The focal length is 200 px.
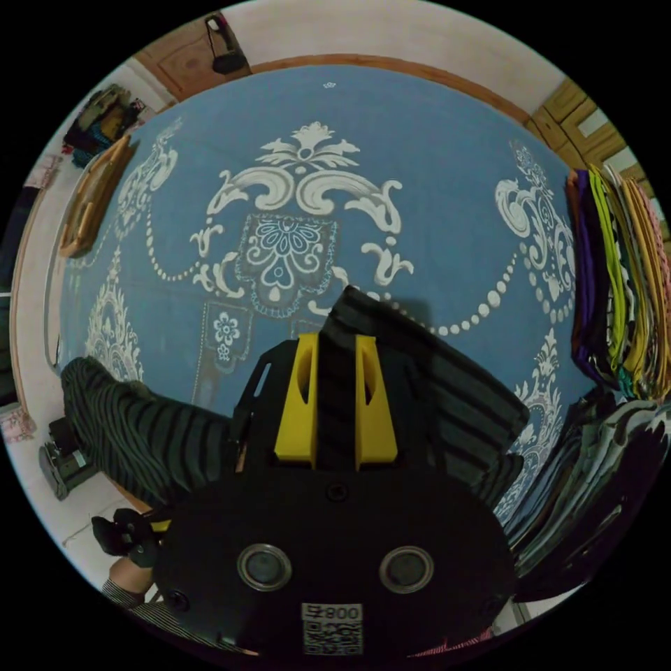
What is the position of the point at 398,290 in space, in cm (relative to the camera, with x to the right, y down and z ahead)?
(6.7, -5.6, 20.6)

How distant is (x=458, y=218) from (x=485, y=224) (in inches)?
1.67

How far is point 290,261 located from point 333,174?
0.413 ft

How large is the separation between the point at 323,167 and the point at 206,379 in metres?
0.333

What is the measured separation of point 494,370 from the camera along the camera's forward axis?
0.206 metres

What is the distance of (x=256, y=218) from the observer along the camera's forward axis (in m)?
0.208

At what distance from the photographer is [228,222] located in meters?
0.212

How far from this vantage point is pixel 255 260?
21.7 centimetres

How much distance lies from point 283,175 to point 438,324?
0.270 metres

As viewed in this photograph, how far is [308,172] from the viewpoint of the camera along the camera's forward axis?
19.3cm

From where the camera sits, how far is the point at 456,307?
0.202 metres

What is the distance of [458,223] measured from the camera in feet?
0.612

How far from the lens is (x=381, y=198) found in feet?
0.627

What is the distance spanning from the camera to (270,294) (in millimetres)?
221

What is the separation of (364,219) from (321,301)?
4.22 inches

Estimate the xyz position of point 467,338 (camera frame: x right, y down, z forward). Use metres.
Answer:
(0.157, -0.003, 0.205)

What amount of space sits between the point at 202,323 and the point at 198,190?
0.713 feet

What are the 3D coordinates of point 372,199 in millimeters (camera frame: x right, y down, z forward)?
(41, -165, 192)
